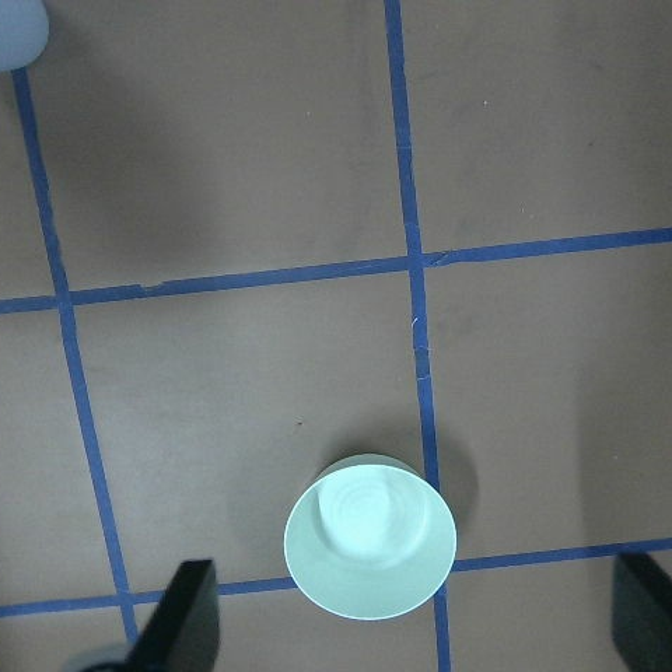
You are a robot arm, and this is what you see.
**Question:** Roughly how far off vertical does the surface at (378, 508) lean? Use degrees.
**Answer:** 88 degrees.

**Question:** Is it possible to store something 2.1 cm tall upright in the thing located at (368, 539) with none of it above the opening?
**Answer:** Yes.

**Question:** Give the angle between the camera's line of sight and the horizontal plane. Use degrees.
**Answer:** 76 degrees.

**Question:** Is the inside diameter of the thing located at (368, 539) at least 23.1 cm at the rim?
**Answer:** No.

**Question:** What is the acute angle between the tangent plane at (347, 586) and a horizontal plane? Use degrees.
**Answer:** 74 degrees.

